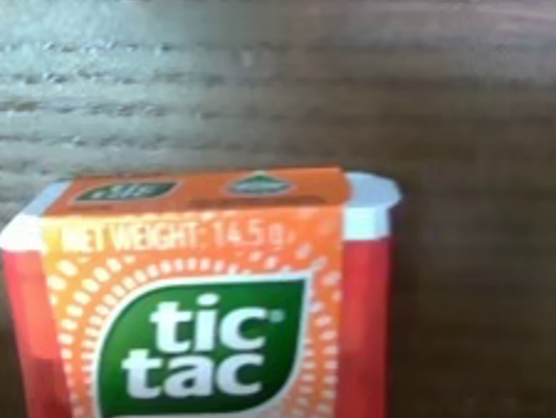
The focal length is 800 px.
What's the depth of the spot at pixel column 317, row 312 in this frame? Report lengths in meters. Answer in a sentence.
The camera is 0.078 m from the spot at pixel column 317, row 312.
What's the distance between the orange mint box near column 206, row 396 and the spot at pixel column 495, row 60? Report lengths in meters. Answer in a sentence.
The distance is about 0.047 m.
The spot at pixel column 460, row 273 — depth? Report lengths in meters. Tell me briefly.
0.093 m or so.
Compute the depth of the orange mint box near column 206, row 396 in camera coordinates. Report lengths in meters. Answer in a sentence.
I'd estimate 0.080 m.
